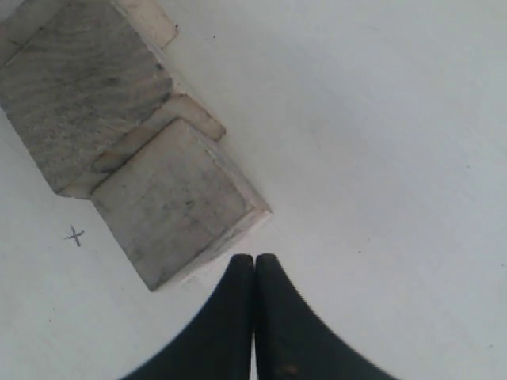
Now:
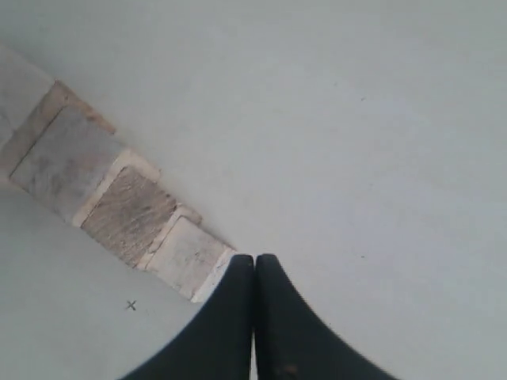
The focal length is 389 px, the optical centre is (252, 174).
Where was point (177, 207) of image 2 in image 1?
[173, 96]
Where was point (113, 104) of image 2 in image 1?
out of view
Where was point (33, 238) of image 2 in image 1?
out of view
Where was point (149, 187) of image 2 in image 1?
[128, 38]
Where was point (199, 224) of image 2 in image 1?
[217, 141]
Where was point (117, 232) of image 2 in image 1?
[47, 113]
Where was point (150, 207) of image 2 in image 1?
[118, 80]
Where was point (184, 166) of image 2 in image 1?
[219, 28]
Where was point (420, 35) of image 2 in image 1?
out of view
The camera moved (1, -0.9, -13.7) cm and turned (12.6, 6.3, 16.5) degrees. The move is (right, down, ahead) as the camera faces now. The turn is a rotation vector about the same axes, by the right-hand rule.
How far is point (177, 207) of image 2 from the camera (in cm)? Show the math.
Match in image 1: (173, 96)
Lens distortion: small
With the camera's turn undone = (173, 96) rotated by (-12.6, -6.3, -16.5) degrees = (122, 213)
Disparity in x = 122 - 177 = -55 px
Pixels from centre = 122 - 252 = -130 px
Depth = (focal length × move right - pixels from centre × move ahead) / disparity = (389 × 1 - (-130) × (-13.7)) / (-55) = (389 - 1781) / (-55) = -1392 / (-55) = 25.3 cm
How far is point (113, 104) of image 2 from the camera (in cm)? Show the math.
Match in image 1: out of view, so can't triangulate
Depth ≈ 33.5 cm
